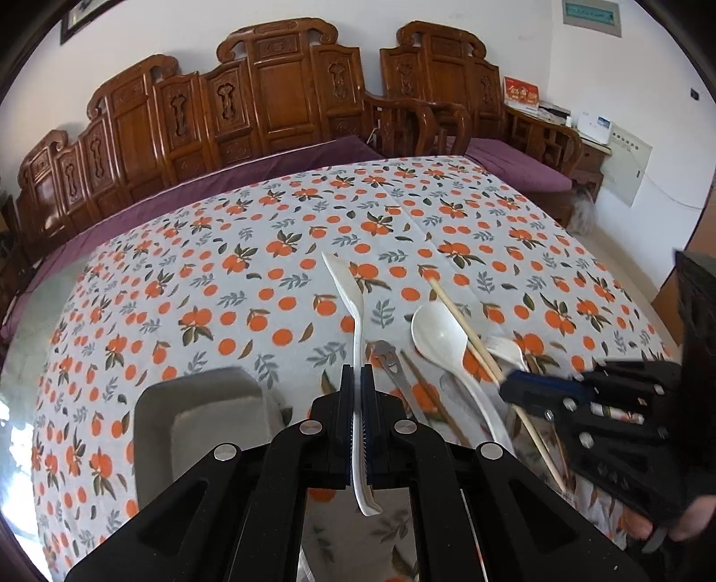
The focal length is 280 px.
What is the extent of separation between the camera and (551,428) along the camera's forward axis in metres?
0.19

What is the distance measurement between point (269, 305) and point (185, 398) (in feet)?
0.46

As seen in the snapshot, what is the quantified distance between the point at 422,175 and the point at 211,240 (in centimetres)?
42.9

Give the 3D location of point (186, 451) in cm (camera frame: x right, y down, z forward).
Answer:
(-15.4, 13.2, 18.6)

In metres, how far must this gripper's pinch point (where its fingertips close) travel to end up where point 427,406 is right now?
0.12

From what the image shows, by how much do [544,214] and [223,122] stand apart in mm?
1190

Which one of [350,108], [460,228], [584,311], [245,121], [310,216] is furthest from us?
[350,108]

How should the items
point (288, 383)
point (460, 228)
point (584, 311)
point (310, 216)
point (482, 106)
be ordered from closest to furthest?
point (288, 383)
point (584, 311)
point (460, 228)
point (310, 216)
point (482, 106)

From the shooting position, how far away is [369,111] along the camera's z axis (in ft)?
3.20

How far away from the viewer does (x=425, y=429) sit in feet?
0.26

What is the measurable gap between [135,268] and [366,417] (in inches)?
19.56

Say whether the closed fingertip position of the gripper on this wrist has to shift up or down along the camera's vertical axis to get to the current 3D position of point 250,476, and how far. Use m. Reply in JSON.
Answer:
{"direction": "down", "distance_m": 0.017}

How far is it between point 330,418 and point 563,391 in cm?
13.1

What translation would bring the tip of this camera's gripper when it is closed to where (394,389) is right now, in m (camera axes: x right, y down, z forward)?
(0.032, 0.039, 0.101)

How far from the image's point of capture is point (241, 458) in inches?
2.60

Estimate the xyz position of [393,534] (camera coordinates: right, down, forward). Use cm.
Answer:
(2.6, 16.9, 14.9)

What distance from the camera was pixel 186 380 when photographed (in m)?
0.18

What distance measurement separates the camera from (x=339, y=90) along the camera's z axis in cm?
93.0

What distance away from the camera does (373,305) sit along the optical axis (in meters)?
0.29

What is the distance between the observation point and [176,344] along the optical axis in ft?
0.87

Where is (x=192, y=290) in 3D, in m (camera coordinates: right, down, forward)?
(-0.222, -0.019, 0.322)

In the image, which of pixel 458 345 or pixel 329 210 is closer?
pixel 458 345

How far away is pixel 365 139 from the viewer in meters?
1.05

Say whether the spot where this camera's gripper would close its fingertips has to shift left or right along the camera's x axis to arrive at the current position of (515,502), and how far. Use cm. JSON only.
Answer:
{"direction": "right", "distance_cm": 3.8}

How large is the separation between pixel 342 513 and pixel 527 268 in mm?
364

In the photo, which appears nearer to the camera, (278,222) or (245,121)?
(278,222)

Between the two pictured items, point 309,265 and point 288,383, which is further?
point 309,265
